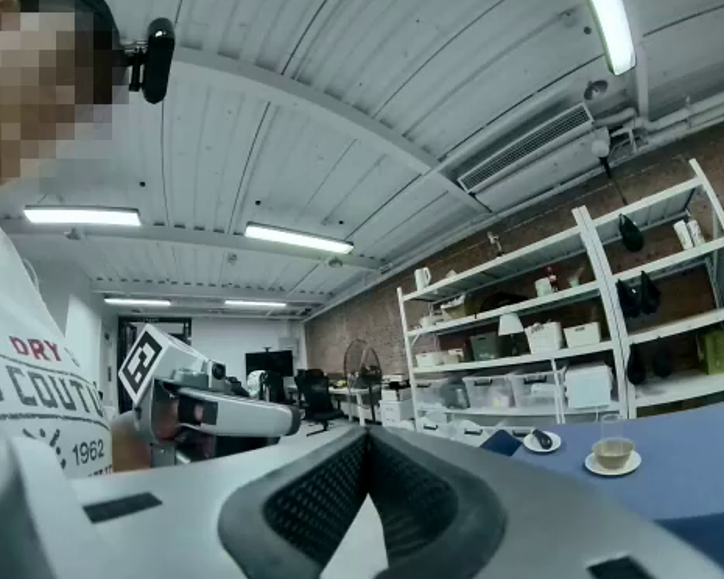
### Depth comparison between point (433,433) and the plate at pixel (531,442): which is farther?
Point (433,433), it's more distant.

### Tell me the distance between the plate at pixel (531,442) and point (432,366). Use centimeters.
Roughly 171.1 centimeters in a straight line.

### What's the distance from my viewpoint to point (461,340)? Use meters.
Maybe 2.621 meters.

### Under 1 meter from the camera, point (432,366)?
no

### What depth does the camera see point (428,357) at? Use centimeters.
Looks like 230.6 centimeters.

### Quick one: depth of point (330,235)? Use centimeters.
The camera is 304.5 centimeters from point (330,235).

